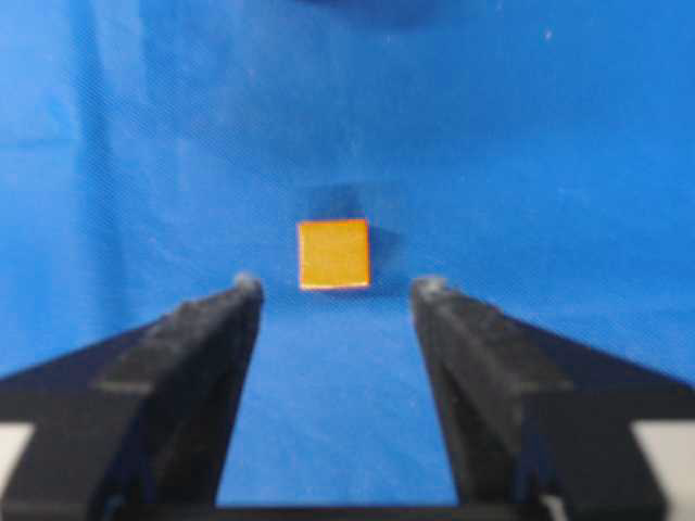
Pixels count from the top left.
1. What distance separates pixel (303, 332) from the camera?
0.285 m
2. Estimate how far the block at (332, 253) lies from pixel (359, 321) in the physical scene.
0.037 m
3. What's the z-distance of the block at (332, 253) from the camera?
0.262 m
4. What depth would a depth sensor at the camera report for pixel (359, 321)?
0.284 m
